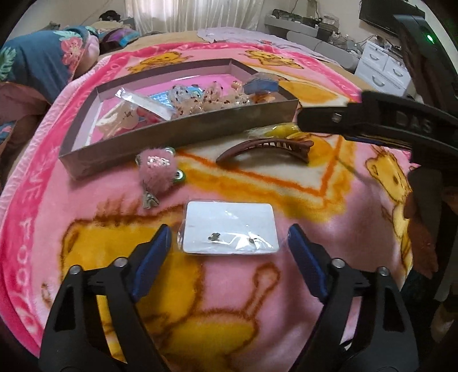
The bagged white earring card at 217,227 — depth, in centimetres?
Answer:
11.8
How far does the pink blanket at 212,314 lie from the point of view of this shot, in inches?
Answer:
3.6
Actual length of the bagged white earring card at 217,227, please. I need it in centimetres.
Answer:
6.6
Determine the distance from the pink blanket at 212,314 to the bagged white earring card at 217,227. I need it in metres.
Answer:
0.061
